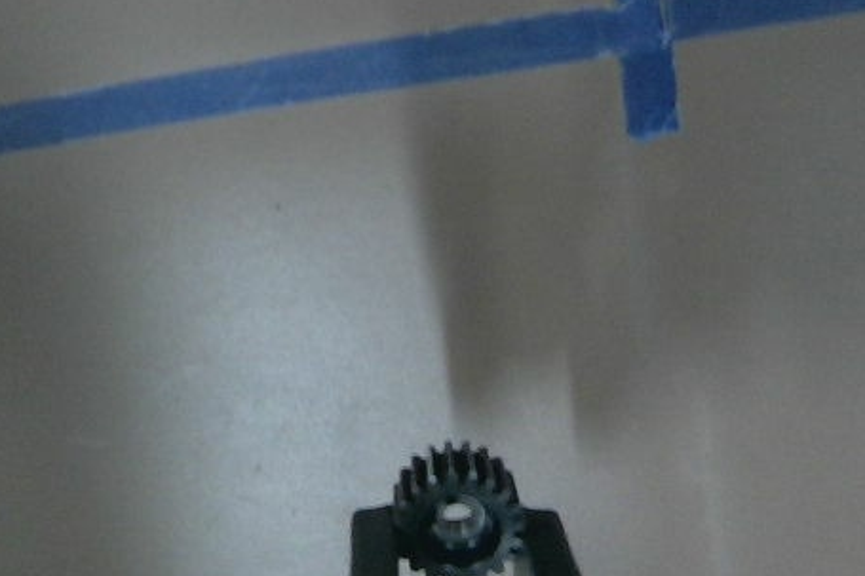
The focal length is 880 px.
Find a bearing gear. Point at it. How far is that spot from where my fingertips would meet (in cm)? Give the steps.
Where the fingertips would meet: pixel (454, 565), depth ~ 16.0 cm
Bearing gear: pixel (459, 518), depth ~ 15.4 cm
Forward = object depth - fingertip depth = 15.4 - 16.0 = -0.6 cm
Right of the fingertips ~ 0.0 cm
Down from the fingertips ~ -1.1 cm
Distance = sqrt(forward**2 + right**2 + down**2) = sqrt((-0.6)**2 + 0.0**2 + (-1.1)**2) = 1.3 cm
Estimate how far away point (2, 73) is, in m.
0.188
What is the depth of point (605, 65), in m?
0.171
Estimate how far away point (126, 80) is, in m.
0.185
